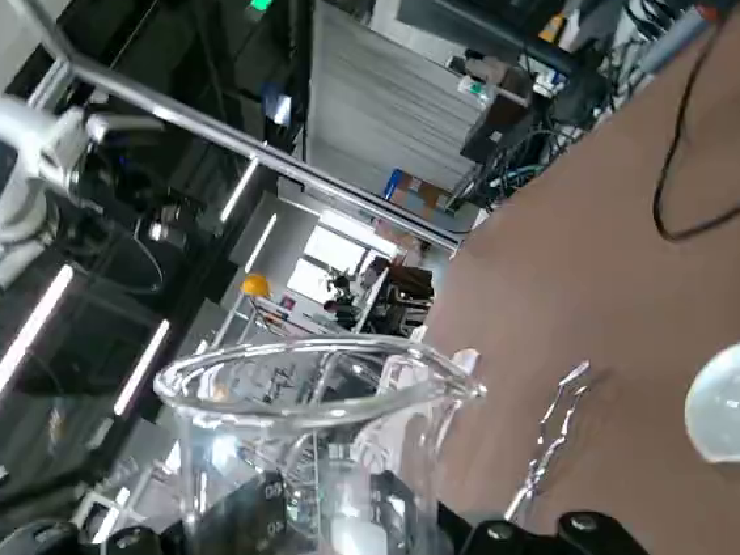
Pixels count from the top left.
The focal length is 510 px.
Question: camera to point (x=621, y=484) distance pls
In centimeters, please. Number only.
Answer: 34.8

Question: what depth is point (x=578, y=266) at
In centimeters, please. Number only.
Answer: 58.7

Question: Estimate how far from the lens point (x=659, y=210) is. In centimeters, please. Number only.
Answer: 47.5

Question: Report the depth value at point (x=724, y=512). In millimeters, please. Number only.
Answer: 267

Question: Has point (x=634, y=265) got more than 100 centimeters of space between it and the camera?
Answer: No.

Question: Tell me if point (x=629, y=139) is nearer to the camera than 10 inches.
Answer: No.

